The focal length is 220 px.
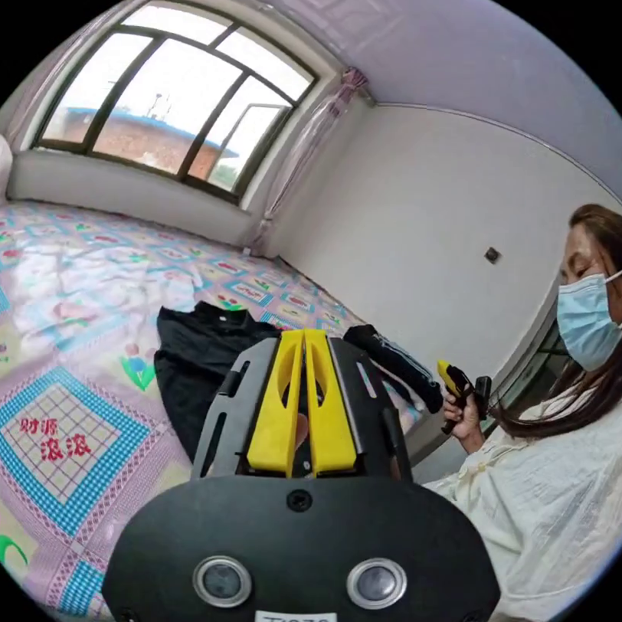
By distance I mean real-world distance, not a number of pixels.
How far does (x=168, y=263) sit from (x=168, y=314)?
1.794ft

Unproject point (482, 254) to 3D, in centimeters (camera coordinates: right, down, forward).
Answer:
(128.1, -45.9, 131.1)

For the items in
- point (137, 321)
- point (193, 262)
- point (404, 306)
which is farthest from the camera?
point (404, 306)

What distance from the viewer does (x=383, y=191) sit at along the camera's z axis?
5.966 feet

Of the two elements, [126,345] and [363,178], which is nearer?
[126,345]

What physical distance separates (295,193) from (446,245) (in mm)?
1579

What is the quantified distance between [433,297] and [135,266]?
6.241ft

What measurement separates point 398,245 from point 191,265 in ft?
5.170

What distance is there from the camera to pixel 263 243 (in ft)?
7.513

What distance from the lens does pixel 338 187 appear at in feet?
6.936

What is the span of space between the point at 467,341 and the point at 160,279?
193.7cm

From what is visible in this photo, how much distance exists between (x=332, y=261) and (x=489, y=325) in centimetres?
150.4

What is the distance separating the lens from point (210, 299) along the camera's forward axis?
2.949 ft

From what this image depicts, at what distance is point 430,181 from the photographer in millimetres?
1550

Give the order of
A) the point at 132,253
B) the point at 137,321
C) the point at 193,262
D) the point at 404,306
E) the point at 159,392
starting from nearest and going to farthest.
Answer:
1. the point at 159,392
2. the point at 137,321
3. the point at 132,253
4. the point at 193,262
5. the point at 404,306

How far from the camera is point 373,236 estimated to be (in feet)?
6.159

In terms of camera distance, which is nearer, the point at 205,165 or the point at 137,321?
the point at 137,321

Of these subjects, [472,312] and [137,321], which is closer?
[137,321]

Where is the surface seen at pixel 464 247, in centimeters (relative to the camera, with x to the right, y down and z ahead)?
(117.6, -52.2, 139.8)

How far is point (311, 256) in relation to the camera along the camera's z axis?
2.290m

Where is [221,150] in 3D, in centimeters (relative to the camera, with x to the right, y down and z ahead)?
(-87.1, -163.8, 174.9)

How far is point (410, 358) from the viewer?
1.106 metres

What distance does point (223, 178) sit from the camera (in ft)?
6.368
